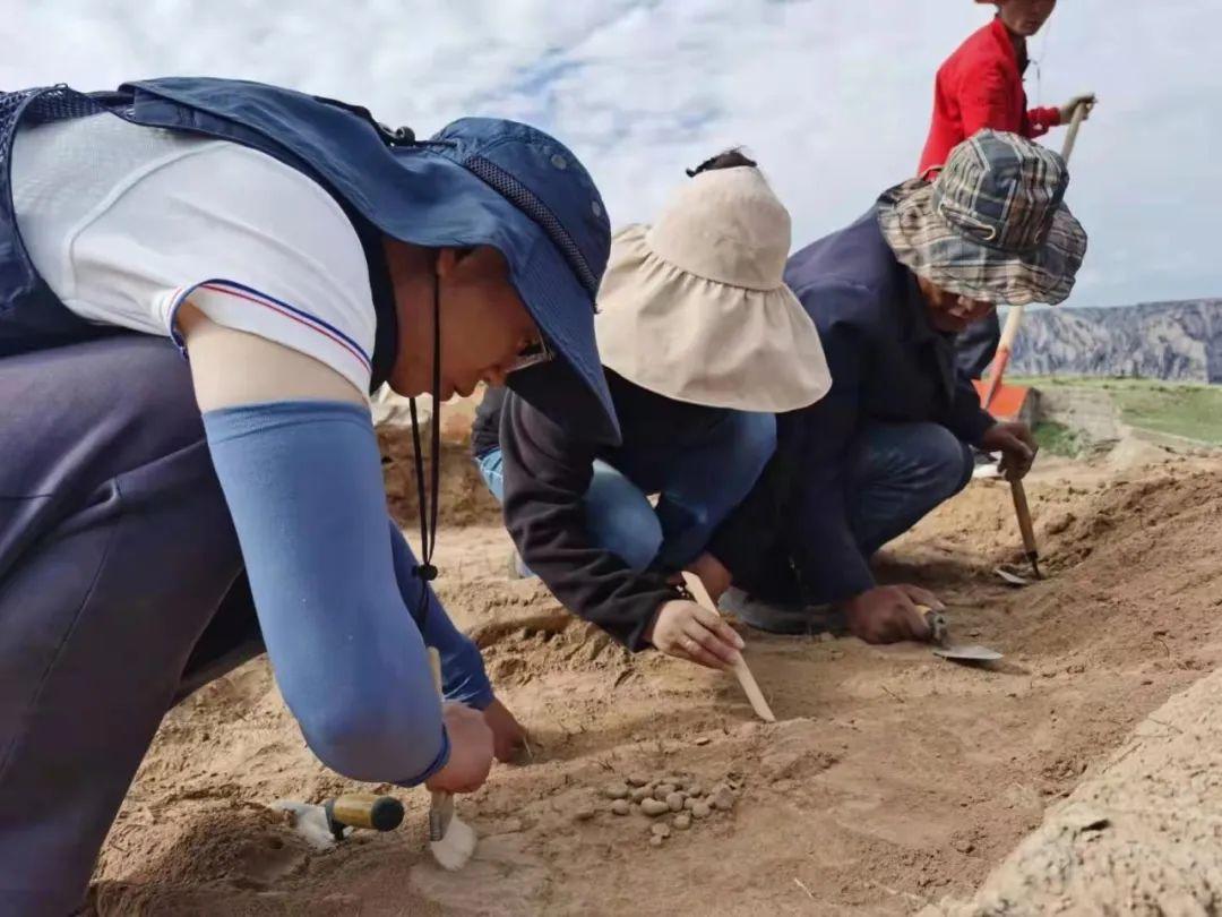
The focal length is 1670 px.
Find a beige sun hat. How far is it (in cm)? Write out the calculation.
Position in the image: (711, 301)
Edges: (673, 196), (751, 409)
Size in the image = √((751 − 673)² + (409 − 196)²) = 227 px
Physical size ≈ 28.9 cm
Distance = focal length × physical size ÷ size in the image = 1670 × 28.9 ÷ 227 = 212.6 cm
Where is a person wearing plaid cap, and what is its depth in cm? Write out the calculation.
Position in the image: (896, 384)
Edges: (779, 630), (1017, 135)
Size in the image = √((1017 − 779)² + (630 − 135)²) = 549 px
Physical size ≈ 81.1 cm
Distance = focal length × physical size ÷ size in the image = 1670 × 81.1 ÷ 549 = 246.7 cm
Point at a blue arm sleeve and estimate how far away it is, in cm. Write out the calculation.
Position in the image: (329, 584)
Edges: (270, 405), (398, 782)
Size in the image = √((398 − 270)² + (782 − 405)²) = 398 px
Physical size ≈ 31.9 cm
Distance = focal length × physical size ÷ size in the image = 1670 × 31.9 ÷ 398 = 133.9 cm
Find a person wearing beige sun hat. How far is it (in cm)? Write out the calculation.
Position in the image: (671, 414)
Edges: (586, 616), (755, 169)
Size in the image = √((755 − 586)² + (616 − 169)²) = 478 px
Physical size ≈ 61.9 cm
Distance = focal length × physical size ÷ size in the image = 1670 × 61.9 ÷ 478 = 216.3 cm
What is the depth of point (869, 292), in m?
2.42
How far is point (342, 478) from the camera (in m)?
1.33
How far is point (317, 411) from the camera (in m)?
1.32
